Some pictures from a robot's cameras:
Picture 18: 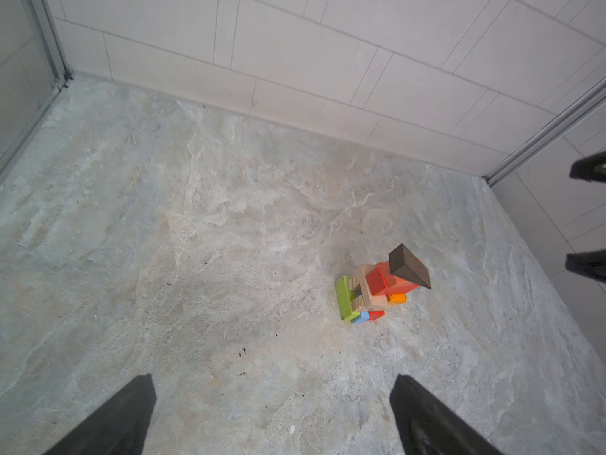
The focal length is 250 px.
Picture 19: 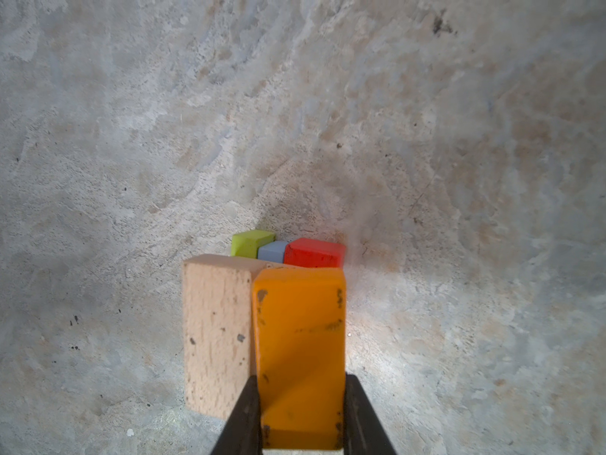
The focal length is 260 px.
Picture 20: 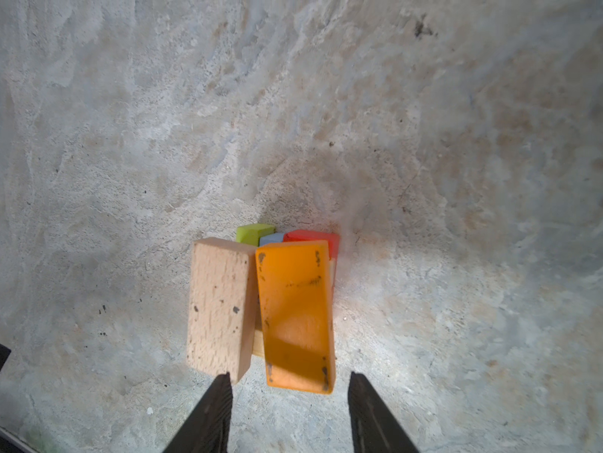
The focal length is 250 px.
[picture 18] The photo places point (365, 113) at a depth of 70 cm.
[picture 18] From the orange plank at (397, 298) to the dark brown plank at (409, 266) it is 7 cm.
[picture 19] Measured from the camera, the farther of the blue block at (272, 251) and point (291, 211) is point (291, 211).
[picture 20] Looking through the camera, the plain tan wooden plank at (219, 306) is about 11 cm away.
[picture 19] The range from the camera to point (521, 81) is 13 cm.
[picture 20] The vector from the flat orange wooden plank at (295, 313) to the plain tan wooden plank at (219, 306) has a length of 4 cm.
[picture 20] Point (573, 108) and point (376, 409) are 16 cm apart.
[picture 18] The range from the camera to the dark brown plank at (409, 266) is 33 cm.
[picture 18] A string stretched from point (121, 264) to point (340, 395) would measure 35 cm.
